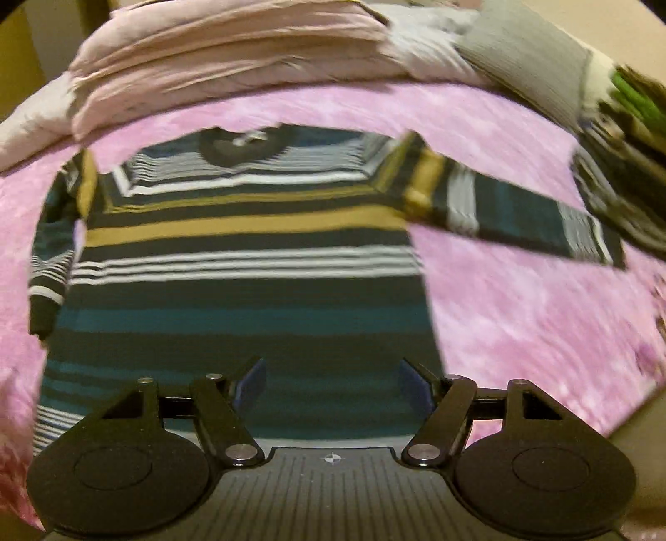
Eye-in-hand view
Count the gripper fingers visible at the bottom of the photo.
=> There are two gripper fingers.
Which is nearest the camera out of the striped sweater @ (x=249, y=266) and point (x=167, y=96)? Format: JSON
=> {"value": "striped sweater @ (x=249, y=266)"}
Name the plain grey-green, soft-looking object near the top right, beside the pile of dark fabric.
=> A pillow or cushion
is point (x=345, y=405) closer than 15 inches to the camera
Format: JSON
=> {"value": true}
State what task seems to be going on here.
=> A long-sleeved top laid out on a bed seems to be about to be folded.
